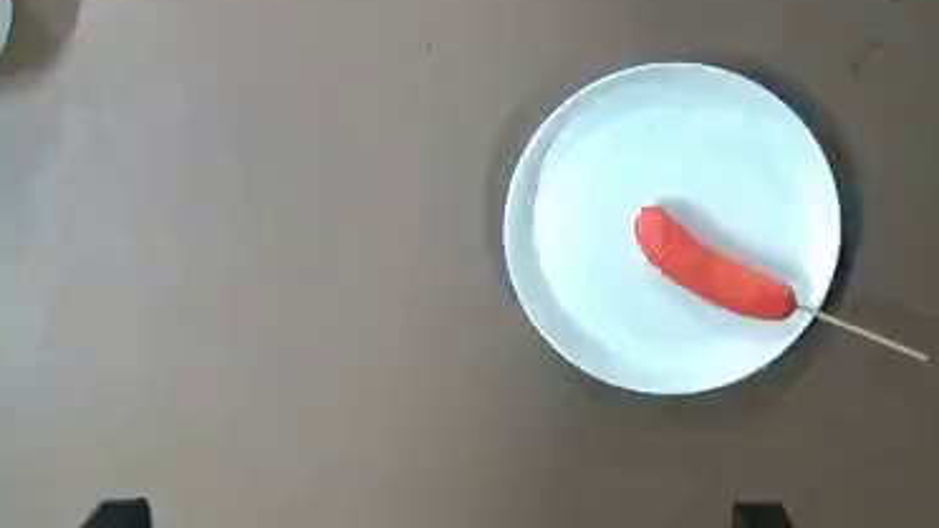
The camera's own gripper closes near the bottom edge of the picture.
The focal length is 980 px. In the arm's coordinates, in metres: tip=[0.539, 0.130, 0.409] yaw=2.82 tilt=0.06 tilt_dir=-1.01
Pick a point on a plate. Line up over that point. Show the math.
Plate: pixel (579, 291)
Where the gripper would land: (524, 211)
Offset right in the picture ≈ 0.031 m
Offset up in the picture ≈ -0.046 m
Picture right, in the arm's axes = (cos(yaw), sin(yaw)) = (cos(2.82), sin(2.82)) = (-0.949, 0.316)
Picture up, in the arm's axes = (-sin(yaw), cos(yaw)) = (-0.316, -0.949)
Move = offset right × picture right + offset up × picture up = 0.031 × (-0.949, 0.316) + (-0.046) × (-0.316, -0.949) = (-0.015, 0.053) m
Target = tip + move = (0.539, 0.130) + (-0.015, 0.053) = (0.524, 0.183) m
Length of the move = √((-0.015)² + 0.053²) = 0.055 m
Lined up before the move (within 0.02 m)? 0.055 ≥ 0.02, so no
